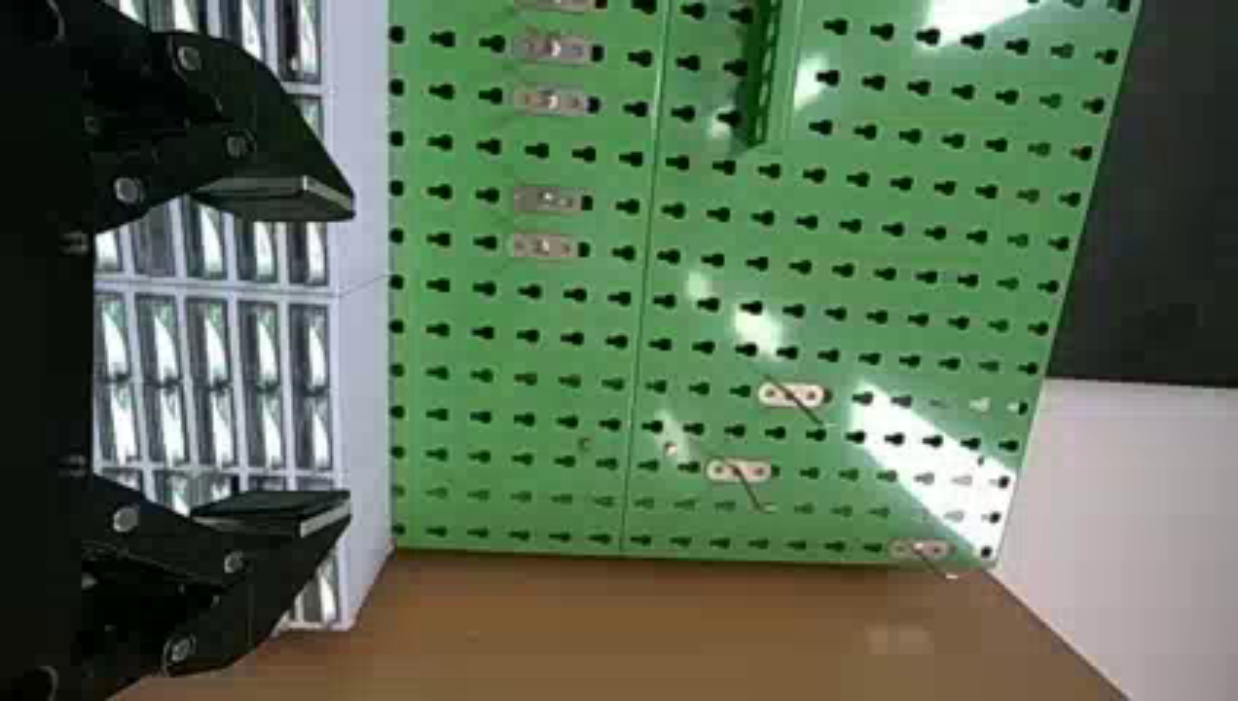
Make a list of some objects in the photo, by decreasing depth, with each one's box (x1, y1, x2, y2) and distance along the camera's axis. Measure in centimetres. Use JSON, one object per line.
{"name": "green metal pegboard", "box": [391, 0, 1139, 567], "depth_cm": 79.0}
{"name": "green metal bracket", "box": [733, 0, 806, 146], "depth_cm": 68.1}

